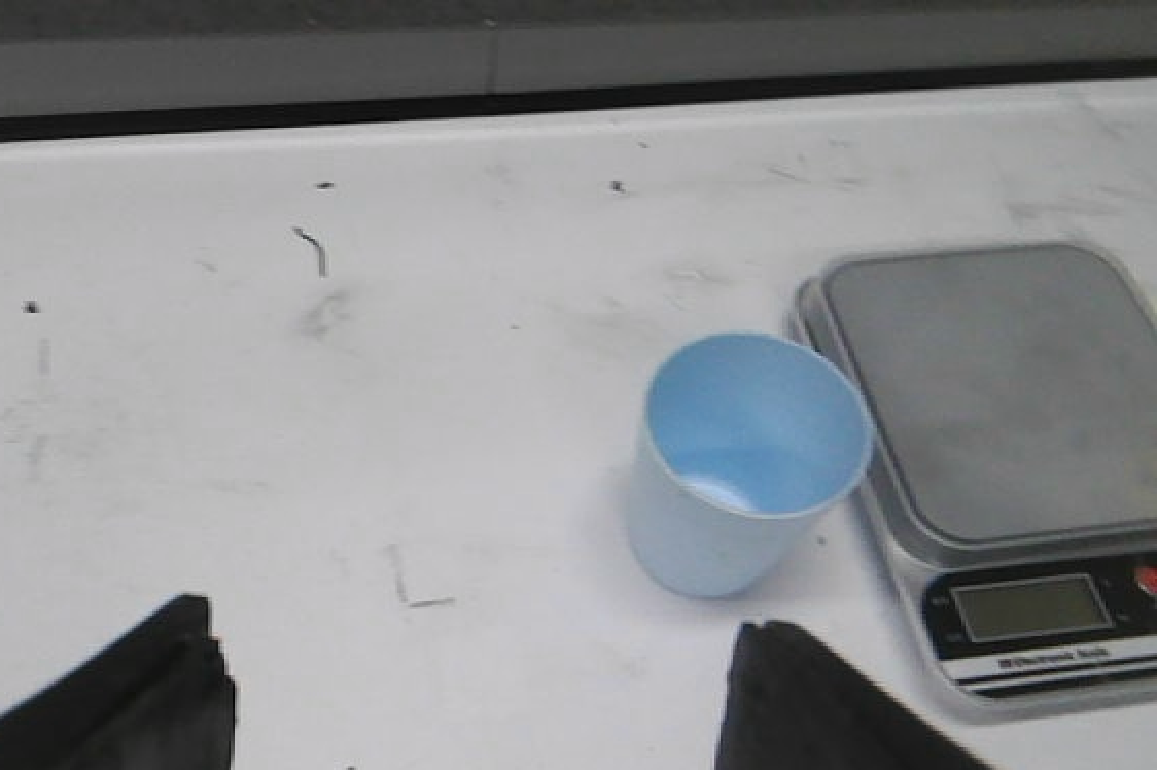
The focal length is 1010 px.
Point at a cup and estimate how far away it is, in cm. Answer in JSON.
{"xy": [756, 433], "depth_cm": 39.1}
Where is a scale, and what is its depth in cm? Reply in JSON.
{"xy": [1003, 361], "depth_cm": 41.1}
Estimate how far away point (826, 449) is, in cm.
36.1
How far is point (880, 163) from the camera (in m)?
0.536
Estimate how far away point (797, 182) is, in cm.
52.4
